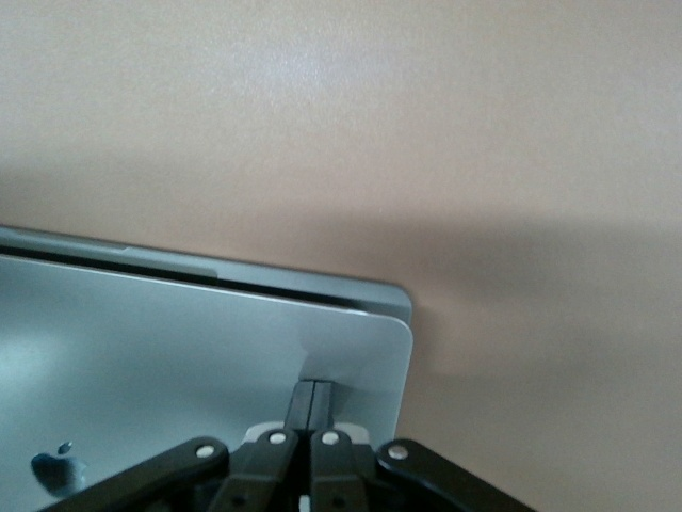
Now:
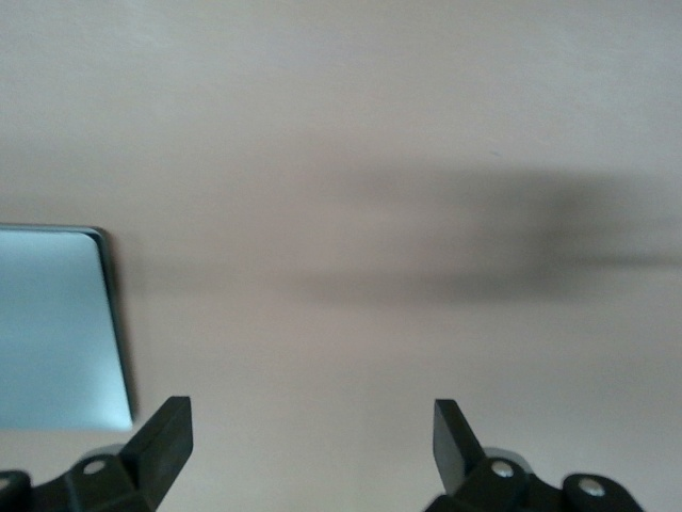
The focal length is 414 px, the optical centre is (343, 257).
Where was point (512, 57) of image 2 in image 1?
out of view
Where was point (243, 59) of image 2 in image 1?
out of view
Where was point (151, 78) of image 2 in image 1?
out of view
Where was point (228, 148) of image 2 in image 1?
out of view
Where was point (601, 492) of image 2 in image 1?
on the gripper
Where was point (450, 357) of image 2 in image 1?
out of view
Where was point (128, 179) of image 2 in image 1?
[492, 195]
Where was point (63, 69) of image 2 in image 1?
out of view
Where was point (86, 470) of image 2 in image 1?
on the gripper
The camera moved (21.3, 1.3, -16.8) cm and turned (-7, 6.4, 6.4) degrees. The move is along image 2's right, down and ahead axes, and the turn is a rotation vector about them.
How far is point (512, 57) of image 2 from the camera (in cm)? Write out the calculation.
In image 1: out of view, so can't triangulate
Depth ≈ 31.7 cm
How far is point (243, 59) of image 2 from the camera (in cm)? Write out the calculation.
In image 1: out of view, so can't triangulate
Depth ≈ 30.8 cm
